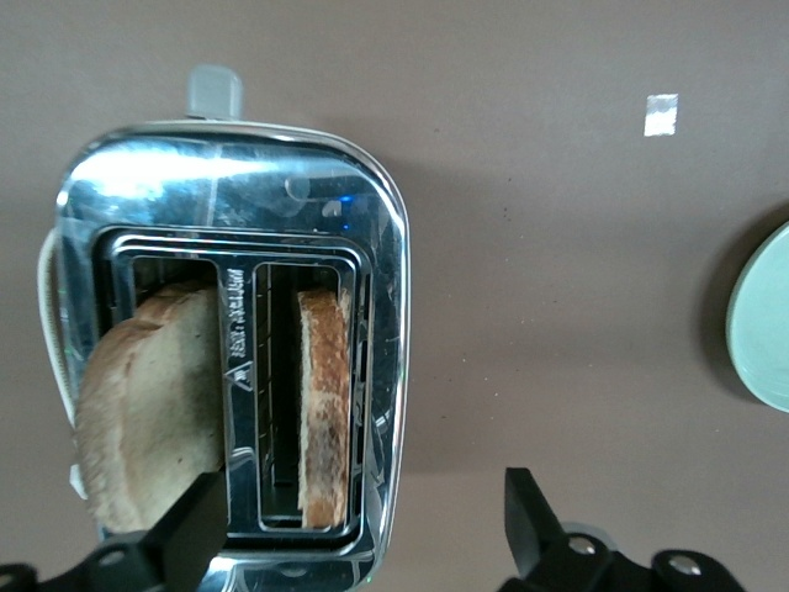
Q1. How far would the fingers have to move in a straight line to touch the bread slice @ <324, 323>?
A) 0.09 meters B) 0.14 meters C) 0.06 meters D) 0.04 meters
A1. C

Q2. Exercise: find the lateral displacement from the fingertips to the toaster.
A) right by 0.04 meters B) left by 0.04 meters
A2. B

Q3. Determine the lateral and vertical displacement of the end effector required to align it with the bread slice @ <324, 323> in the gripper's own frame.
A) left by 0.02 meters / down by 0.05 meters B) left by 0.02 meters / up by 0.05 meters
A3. B

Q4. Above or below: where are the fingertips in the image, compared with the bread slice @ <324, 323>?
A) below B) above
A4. A

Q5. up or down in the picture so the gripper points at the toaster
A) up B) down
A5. A

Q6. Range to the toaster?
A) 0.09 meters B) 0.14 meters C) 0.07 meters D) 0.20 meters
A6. D

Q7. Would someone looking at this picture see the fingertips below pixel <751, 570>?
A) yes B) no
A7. B

